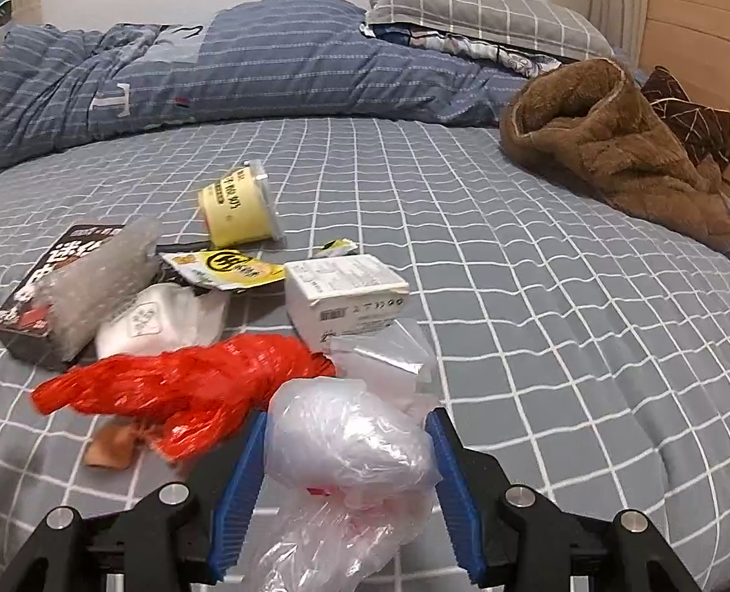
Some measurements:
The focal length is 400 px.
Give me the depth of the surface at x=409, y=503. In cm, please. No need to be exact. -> The camera is 10 cm from the surface at x=409, y=503.
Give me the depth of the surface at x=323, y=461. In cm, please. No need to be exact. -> The camera is 9 cm from the surface at x=323, y=461.
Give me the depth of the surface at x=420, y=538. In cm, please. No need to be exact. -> The camera is 18 cm from the surface at x=420, y=538.
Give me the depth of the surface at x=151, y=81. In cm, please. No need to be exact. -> The camera is 73 cm from the surface at x=151, y=81.
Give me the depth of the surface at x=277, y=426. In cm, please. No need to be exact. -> The camera is 10 cm from the surface at x=277, y=426.
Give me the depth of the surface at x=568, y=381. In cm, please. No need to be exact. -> The camera is 26 cm from the surface at x=568, y=381.
